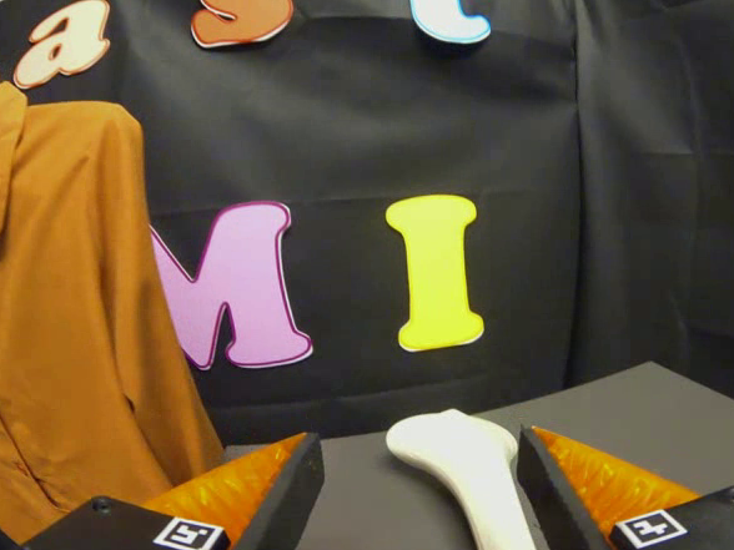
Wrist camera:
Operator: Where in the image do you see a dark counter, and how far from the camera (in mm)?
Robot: x=709, y=424, 262mm
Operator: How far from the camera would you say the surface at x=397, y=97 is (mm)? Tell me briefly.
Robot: It's roughly 694mm from the lens.
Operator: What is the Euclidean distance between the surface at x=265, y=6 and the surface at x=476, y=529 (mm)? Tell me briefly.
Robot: Around 892mm, point to point.
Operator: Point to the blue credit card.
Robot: I don't see the blue credit card anywhere in the frame.
